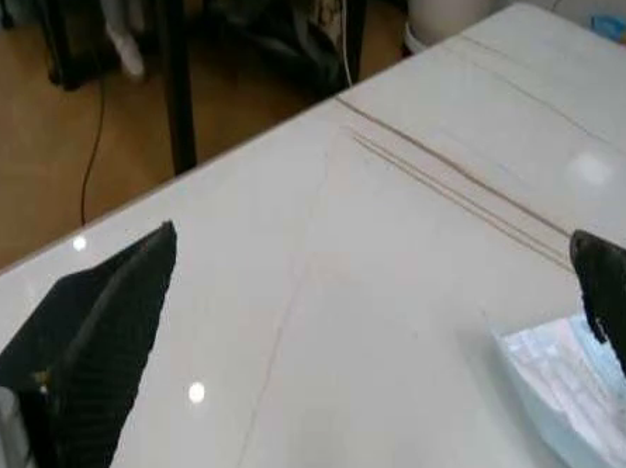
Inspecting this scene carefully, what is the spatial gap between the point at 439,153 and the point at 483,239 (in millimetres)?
86

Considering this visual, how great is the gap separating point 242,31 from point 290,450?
73.03 inches

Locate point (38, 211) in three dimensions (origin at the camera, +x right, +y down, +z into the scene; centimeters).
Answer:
(-88.9, -5.4, 148.9)

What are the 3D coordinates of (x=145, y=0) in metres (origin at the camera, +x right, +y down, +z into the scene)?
(-0.727, -0.759, 1.987)

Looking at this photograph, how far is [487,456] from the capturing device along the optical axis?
23.6 centimetres

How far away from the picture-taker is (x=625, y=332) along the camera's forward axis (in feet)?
0.317

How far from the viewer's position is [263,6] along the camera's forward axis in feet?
6.316

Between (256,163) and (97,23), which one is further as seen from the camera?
(97,23)

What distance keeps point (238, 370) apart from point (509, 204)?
9.41 inches

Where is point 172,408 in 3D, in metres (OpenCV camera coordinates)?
(-0.074, 0.069, 0.241)

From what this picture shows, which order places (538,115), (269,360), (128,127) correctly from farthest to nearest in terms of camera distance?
(128,127), (538,115), (269,360)

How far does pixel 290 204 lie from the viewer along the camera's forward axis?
1.133 ft

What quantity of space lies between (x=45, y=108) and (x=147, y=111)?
1.282 ft

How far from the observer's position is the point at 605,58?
55.5cm

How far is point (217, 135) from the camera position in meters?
1.807

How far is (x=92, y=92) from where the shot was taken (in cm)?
192.9

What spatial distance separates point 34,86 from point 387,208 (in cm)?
203.9

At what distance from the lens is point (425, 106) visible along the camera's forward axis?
0.448 meters

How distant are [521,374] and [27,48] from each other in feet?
8.018

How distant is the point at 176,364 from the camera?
0.842 feet

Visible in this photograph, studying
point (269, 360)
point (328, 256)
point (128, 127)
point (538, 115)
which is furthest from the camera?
point (128, 127)

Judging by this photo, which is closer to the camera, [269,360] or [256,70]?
[269,360]

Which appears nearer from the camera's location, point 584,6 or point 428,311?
point 428,311
